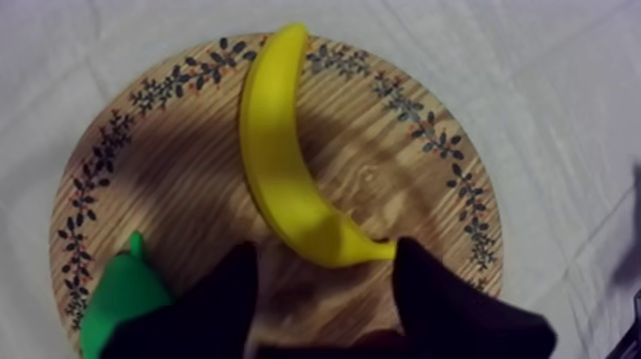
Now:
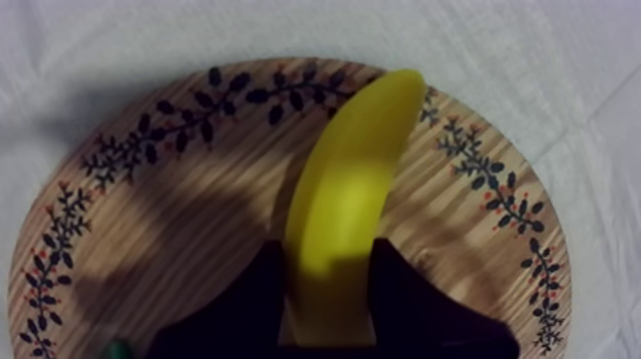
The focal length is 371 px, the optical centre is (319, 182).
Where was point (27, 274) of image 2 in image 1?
[75, 179]
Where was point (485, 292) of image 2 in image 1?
[418, 205]
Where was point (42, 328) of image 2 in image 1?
[79, 224]
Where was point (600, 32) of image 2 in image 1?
[521, 17]
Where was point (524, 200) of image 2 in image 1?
[443, 133]
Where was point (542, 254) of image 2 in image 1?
[465, 178]
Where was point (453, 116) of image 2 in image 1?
[381, 70]
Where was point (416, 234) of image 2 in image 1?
[358, 153]
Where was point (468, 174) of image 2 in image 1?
[395, 110]
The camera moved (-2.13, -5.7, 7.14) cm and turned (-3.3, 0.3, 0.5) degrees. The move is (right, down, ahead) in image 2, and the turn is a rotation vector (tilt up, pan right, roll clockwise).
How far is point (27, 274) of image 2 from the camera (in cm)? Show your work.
Same point in image 1: (75, 179)
Lens distortion: too large to triangulate
Depth ~ 13.3 cm
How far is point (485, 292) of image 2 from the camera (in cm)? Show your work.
Same point in image 1: (418, 205)
Lens distortion: too large to triangulate
Depth ~ 17.4 cm
